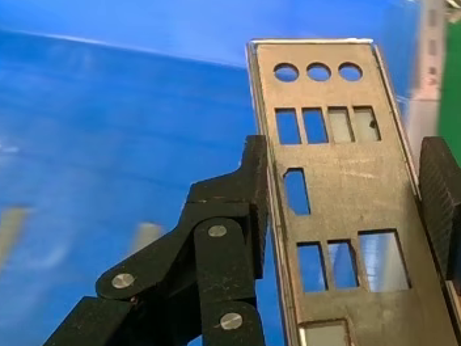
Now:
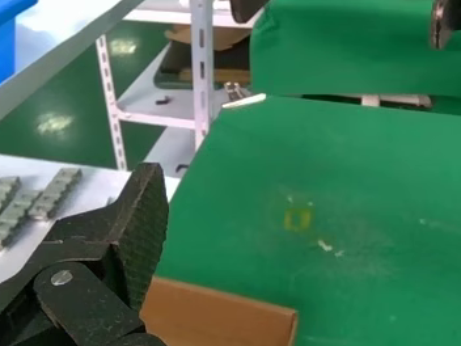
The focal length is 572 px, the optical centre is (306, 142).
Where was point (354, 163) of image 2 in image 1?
out of view
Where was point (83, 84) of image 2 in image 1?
out of view
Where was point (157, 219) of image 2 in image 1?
on the gripper
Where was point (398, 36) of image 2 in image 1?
out of view
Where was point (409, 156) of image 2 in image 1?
out of view
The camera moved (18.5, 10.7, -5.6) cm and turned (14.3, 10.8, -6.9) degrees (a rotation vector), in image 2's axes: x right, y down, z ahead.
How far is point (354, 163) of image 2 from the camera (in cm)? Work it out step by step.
In image 1: out of view, so can't triangulate
Depth: about 79.3 cm
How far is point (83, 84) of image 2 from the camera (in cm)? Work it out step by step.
In image 1: out of view, so can't triangulate
Depth: about 256.5 cm
